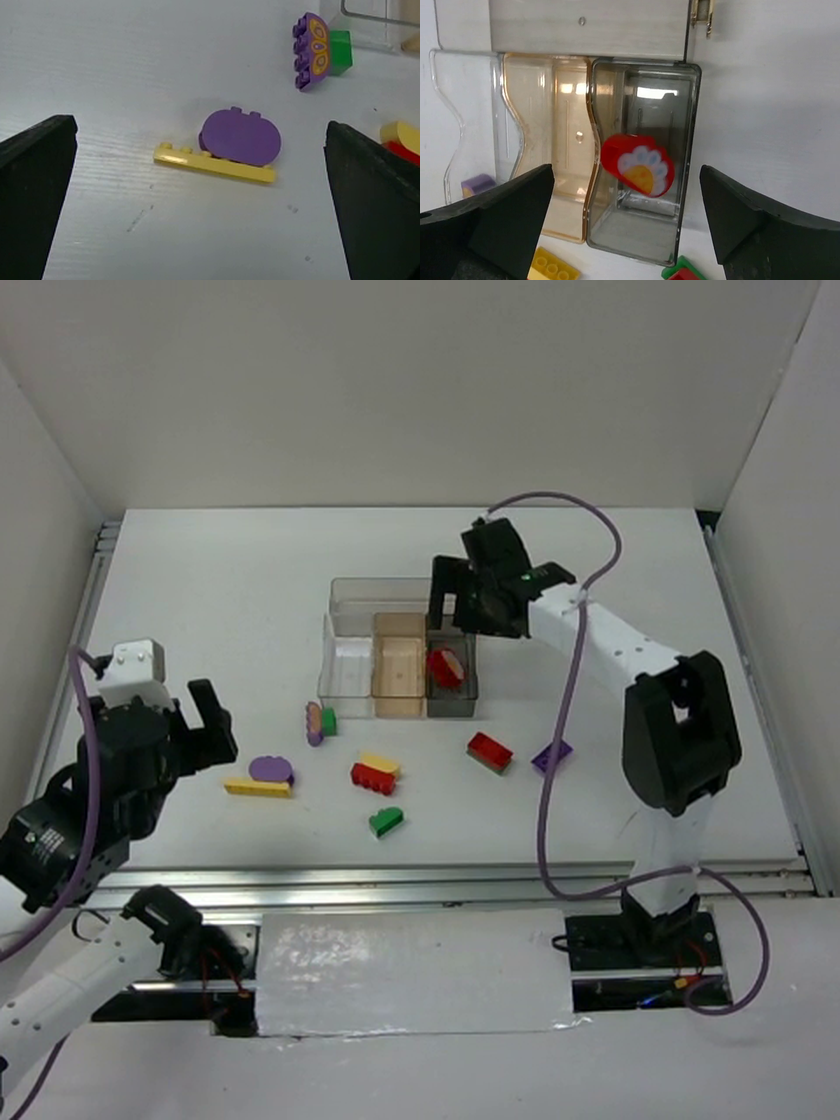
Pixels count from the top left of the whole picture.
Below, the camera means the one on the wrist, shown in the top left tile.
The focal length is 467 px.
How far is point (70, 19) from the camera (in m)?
0.402
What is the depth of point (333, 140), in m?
0.138
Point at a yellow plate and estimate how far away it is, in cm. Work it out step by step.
Position in the image: (213, 163)
Endpoints: (154, 151), (275, 178)
Size in pixels = √((275 − 154)² + (178 − 151)²) = 124 px
Physical size ≈ 9.6 cm
Depth = focal length × physical size ÷ size in pixels = 467 × 9.6 ÷ 124 = 36.2 cm
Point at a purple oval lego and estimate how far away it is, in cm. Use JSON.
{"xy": [240, 135], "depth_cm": 36.3}
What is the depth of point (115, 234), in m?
0.361
